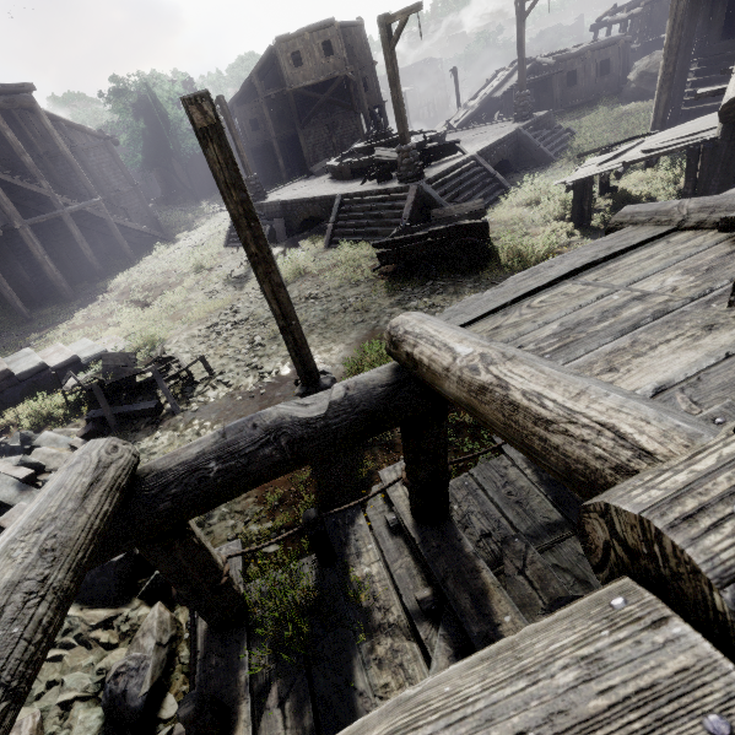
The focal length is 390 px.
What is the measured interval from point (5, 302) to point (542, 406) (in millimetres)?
28356

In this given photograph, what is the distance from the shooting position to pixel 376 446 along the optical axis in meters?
6.10

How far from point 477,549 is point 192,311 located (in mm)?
11896

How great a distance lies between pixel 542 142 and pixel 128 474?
21.4 m

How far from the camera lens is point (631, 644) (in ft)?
2.46

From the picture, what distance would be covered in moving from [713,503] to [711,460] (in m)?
0.16

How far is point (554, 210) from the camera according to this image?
12134 mm

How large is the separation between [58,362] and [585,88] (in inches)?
1393

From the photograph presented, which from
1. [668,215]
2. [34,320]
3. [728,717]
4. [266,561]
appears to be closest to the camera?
[728,717]

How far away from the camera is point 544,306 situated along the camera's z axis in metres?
2.53

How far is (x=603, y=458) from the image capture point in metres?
1.24

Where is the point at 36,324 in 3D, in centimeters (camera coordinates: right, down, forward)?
(-1514, -197, 1755)

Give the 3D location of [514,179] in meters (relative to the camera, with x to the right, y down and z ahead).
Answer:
(6.29, -8.04, 16.86)

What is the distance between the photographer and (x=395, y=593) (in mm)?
4106

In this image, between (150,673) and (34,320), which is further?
(34,320)

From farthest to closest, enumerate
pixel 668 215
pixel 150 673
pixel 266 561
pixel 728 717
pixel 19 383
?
pixel 19 383 → pixel 266 561 → pixel 150 673 → pixel 668 215 → pixel 728 717

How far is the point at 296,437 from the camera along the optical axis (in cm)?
286

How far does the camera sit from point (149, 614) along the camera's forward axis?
4.56 m

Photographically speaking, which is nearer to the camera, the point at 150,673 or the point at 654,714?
the point at 654,714

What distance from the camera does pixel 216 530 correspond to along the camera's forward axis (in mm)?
5516

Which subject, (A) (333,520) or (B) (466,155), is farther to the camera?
(B) (466,155)

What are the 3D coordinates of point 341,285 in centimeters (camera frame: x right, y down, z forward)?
(-80, -252, 1195)

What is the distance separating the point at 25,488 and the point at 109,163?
2647cm
